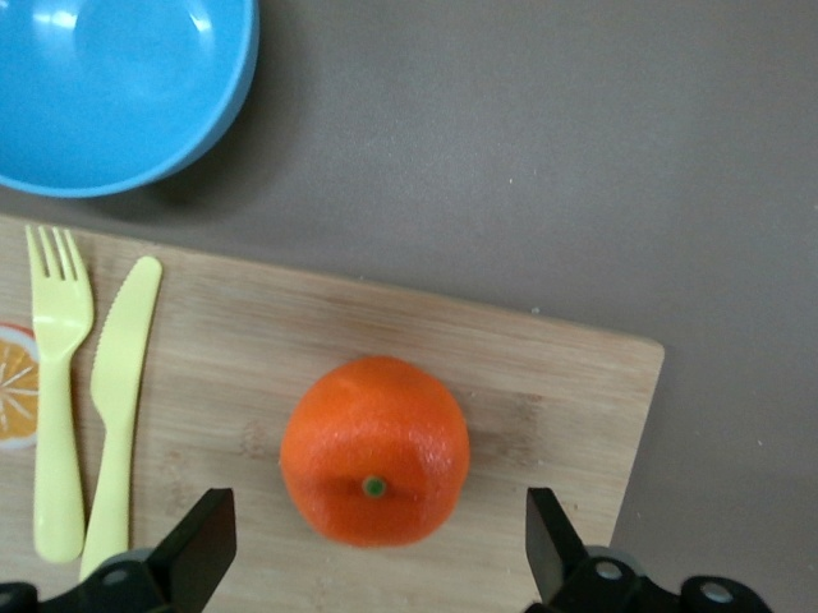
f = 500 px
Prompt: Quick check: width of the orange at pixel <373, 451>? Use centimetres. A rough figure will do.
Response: 7 cm

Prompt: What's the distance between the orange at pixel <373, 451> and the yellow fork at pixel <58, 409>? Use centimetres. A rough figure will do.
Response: 15 cm

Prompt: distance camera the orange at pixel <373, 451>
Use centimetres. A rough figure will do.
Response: 17 cm

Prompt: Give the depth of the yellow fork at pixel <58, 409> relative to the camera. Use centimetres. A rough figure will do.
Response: 22 cm

